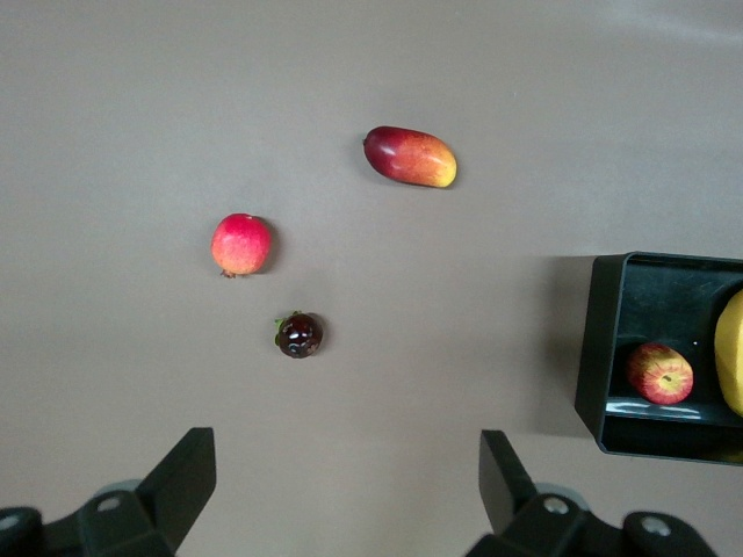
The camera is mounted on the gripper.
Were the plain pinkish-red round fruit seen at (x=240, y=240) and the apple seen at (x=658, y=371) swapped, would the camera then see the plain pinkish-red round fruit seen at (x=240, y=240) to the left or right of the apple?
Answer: Right.
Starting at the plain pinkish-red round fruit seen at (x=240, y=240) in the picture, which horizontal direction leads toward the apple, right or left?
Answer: Right.
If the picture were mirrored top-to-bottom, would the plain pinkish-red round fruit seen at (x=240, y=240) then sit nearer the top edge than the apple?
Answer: No.
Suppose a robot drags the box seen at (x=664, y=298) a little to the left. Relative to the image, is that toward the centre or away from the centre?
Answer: Toward the centre.
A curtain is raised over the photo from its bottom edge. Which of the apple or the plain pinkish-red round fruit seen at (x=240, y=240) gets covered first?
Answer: The apple.
